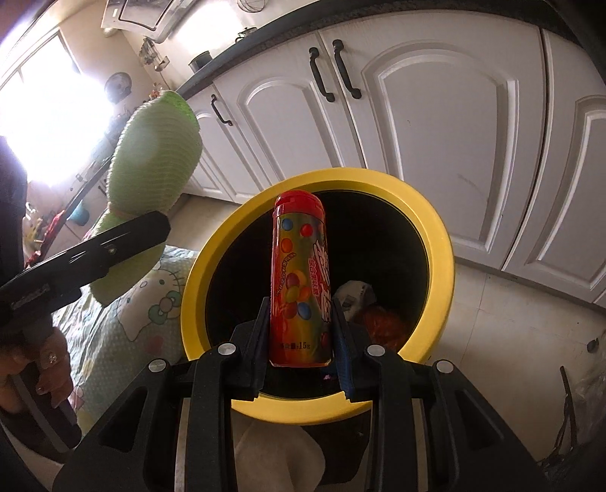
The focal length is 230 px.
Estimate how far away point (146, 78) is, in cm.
137.7
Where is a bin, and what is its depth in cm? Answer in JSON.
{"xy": [442, 242], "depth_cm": 15.5}
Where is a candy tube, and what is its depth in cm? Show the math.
Position in the image: (299, 280)
Endpoints: (272, 279), (328, 279)
Size in the image = 328 - 272 = 56 px
True size: about 2.7 cm
Distance = focal length * true size / size in the image = 230 * 2.7 / 56 = 11.1 cm
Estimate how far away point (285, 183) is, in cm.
29.6
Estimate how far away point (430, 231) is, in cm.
17.0
